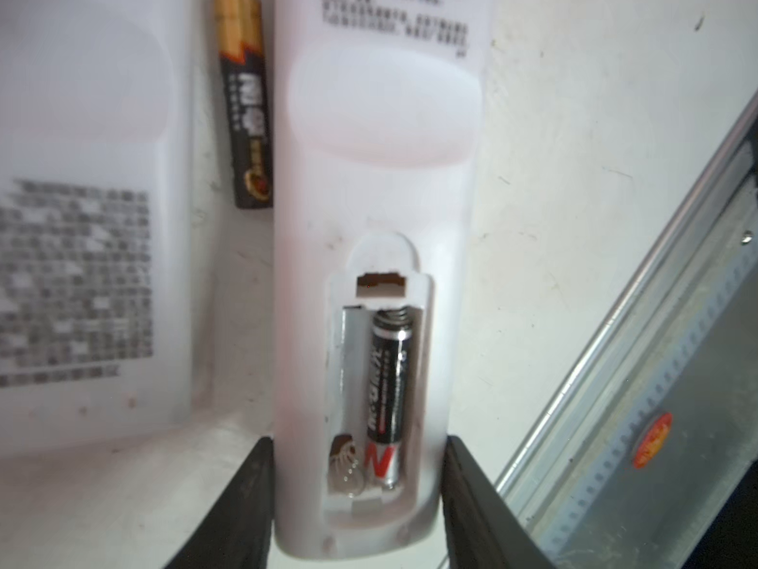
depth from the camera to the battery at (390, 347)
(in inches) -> 3.1 in.
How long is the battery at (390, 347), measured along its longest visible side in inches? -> 1.7 in.
